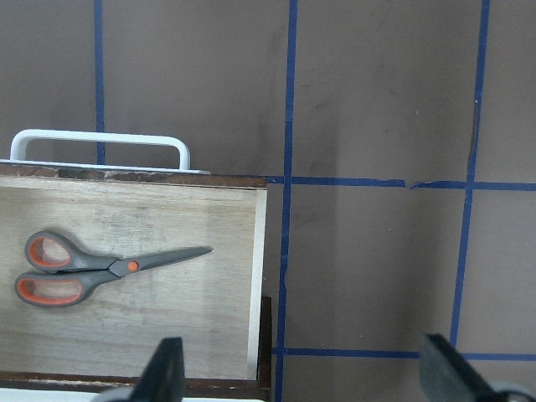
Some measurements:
Prompt: Please tell me the depth of the handle at (38, 289) as seen from the camera. In inches, please. A rough figure will do. Just the number.
Response: 15

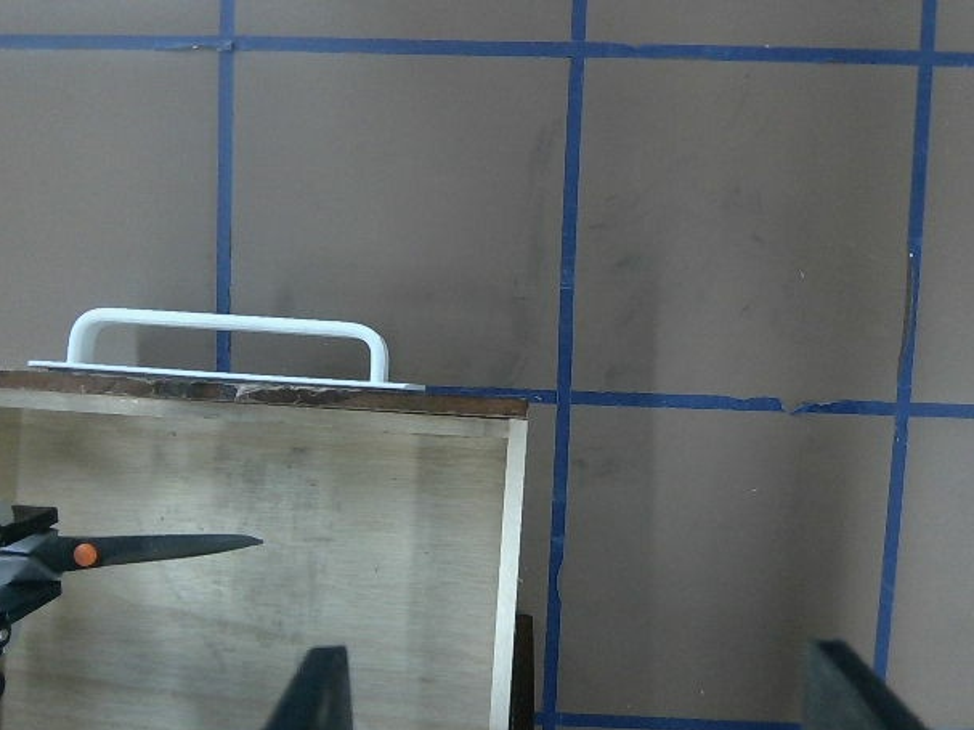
Prompt: Please tell me the depth of the white bar handle as seen from the camera. In inches, please. A rough figure will do. Just the number.
Response: 17

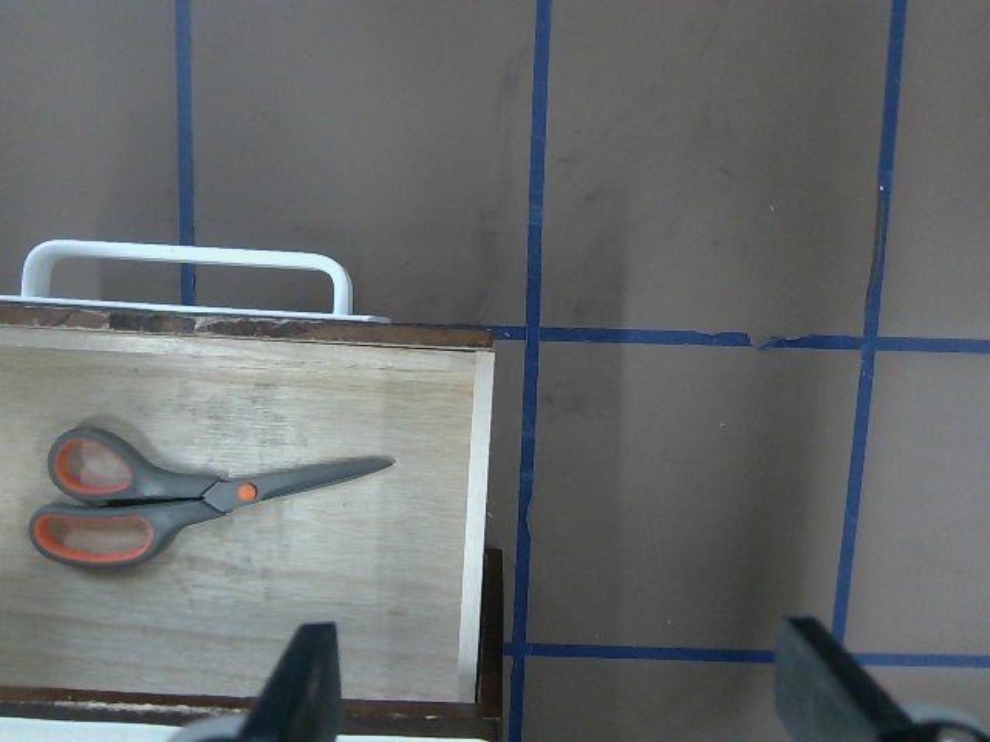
Prompt: Please tell me the depth of the white bar handle as seen from the camera. In inches, please. A rough figure will do. Just the number.
Response: 14

